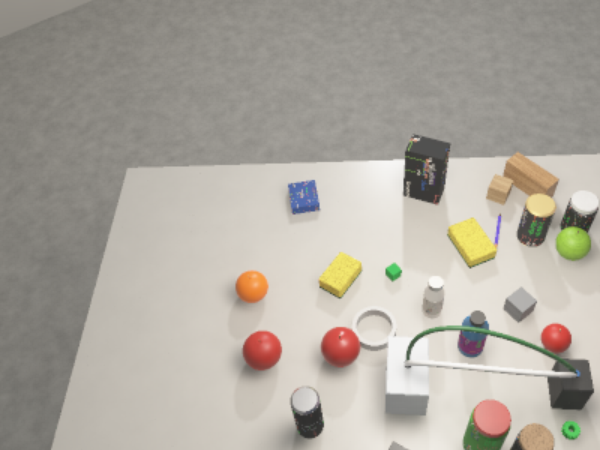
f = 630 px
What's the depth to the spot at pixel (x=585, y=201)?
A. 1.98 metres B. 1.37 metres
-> B
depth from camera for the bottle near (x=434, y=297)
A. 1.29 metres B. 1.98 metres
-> A
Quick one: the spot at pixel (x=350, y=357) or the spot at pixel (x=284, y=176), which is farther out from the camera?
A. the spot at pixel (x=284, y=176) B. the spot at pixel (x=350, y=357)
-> A
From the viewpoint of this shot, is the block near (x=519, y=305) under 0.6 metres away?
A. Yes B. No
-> B
